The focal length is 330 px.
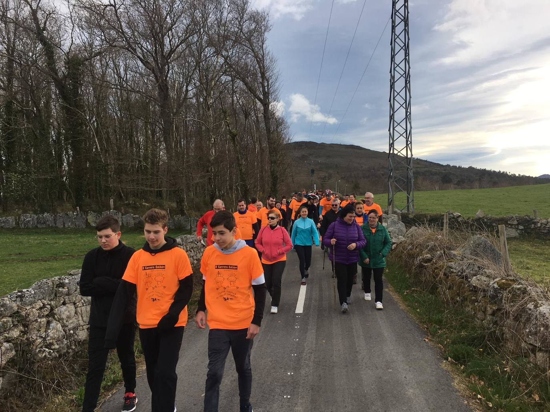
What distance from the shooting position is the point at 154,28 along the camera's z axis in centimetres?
1706

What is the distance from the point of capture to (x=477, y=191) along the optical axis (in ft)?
172

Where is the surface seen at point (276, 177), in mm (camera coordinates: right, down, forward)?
(137, -2190, 24906)

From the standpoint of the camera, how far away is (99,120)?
24625 millimetres

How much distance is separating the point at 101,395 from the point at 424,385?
3778 millimetres

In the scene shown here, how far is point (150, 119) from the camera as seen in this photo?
2427cm

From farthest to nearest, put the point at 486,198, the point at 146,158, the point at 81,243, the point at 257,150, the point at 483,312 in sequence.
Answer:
the point at 486,198
the point at 257,150
the point at 146,158
the point at 81,243
the point at 483,312

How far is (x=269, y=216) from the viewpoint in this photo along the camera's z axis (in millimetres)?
6270

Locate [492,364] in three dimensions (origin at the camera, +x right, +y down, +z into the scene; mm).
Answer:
(2679, 1960, 4043)

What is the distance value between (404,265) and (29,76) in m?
24.4

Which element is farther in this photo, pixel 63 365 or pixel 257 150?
pixel 257 150

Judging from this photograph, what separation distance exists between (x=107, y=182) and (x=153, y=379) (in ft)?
79.1

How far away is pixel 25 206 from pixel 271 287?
23.6 m

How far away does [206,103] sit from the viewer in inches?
739

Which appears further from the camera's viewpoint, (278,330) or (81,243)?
(81,243)

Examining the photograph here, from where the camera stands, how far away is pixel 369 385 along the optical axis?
3791 mm

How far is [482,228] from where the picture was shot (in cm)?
1766

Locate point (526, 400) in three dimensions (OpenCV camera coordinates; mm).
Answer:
(2574, 1991, 3354)

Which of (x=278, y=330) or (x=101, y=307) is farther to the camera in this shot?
(x=278, y=330)

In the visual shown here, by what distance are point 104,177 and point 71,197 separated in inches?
124

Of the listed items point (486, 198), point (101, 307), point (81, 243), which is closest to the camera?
point (101, 307)

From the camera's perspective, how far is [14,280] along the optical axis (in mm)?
7637

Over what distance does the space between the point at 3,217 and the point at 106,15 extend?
13.9m
